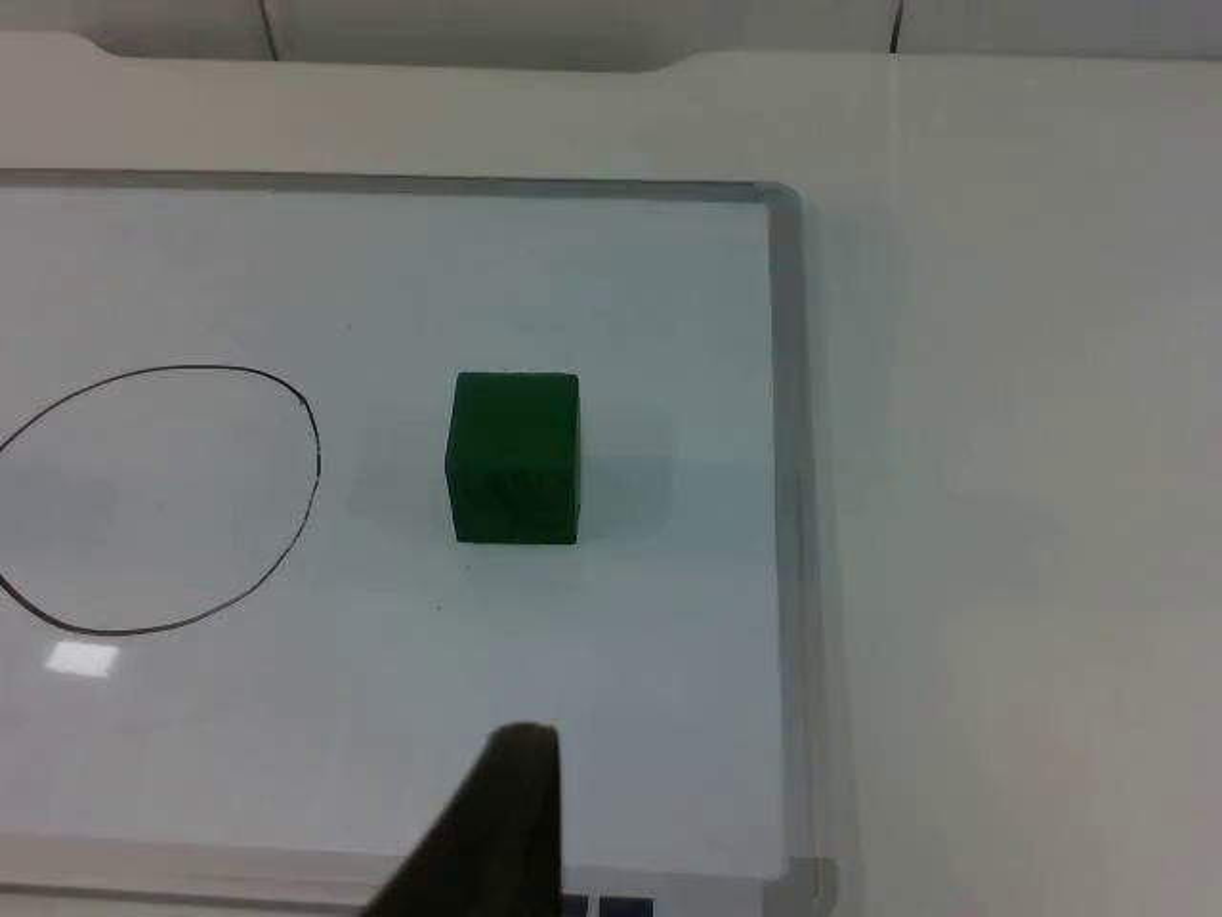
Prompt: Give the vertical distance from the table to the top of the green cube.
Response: It reaches 5.5 centimetres.

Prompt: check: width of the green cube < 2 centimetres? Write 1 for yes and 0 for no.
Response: 0

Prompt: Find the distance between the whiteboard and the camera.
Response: Depth: 43.0 centimetres.

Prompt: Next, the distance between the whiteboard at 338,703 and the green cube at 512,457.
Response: 11.1 centimetres or so.

